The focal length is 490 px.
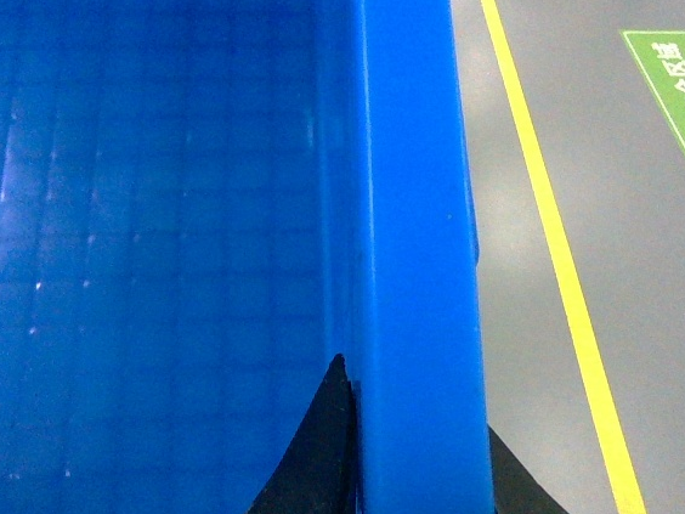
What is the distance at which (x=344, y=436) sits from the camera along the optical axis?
0.219ft

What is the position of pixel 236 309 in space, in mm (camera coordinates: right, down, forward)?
(-48, 24, 223)

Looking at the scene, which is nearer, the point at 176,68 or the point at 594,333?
the point at 176,68

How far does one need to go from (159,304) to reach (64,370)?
0.05 meters

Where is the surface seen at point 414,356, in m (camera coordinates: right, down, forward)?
(0.010, 0.014, 0.067)

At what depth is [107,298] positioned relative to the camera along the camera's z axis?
0.728 ft

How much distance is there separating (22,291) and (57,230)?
0.03 meters

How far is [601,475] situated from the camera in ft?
3.55

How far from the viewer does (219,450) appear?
0.680ft

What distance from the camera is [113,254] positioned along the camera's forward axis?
0.745 ft

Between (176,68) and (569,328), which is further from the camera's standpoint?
(569,328)

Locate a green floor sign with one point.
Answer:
[683, 100]

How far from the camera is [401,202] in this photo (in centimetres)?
7.1

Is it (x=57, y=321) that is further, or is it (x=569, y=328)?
(x=569, y=328)

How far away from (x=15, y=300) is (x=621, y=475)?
125.0cm

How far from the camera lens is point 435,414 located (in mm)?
65

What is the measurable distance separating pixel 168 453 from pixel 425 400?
0.575ft

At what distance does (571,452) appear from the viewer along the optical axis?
3.603 feet
